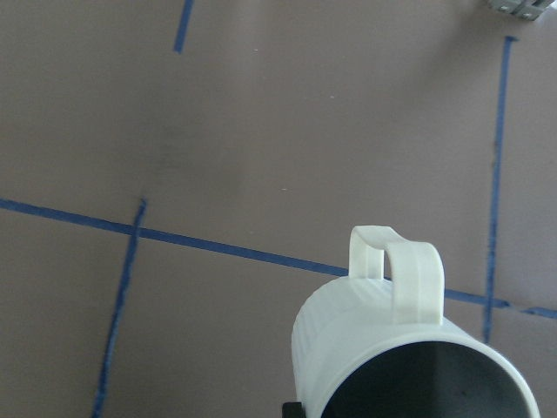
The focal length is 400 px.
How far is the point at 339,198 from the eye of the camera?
0.439 metres

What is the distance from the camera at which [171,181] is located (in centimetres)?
42.8

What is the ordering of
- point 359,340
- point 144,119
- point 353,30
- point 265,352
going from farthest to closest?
point 353,30 → point 144,119 → point 265,352 → point 359,340

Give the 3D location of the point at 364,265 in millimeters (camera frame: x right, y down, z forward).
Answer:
(44, 28, 209)

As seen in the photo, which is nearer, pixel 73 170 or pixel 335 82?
pixel 73 170

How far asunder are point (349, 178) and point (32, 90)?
0.354 m

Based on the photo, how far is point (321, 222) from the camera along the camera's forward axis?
0.434 metres

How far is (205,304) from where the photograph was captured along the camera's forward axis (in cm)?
41.2

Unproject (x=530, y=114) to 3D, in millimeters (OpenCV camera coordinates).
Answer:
(294, -113, 472)

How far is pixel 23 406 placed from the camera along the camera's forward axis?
0.384 m

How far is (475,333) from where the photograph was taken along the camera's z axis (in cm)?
42.9

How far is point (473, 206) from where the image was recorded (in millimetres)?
450

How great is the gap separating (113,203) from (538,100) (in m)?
0.496

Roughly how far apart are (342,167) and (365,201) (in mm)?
45

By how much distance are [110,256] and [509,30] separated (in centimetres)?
52.8

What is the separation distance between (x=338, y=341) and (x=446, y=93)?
15.67 inches

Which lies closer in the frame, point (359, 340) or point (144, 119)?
point (359, 340)

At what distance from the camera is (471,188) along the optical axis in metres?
0.453

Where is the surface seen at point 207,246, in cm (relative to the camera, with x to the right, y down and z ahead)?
(-7.4, 3.6, 42.0)

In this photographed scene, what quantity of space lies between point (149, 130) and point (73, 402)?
0.926ft

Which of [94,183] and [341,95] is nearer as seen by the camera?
[94,183]

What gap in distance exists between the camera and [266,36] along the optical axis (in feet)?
1.512

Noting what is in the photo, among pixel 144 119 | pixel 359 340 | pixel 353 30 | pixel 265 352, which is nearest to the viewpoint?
pixel 359 340
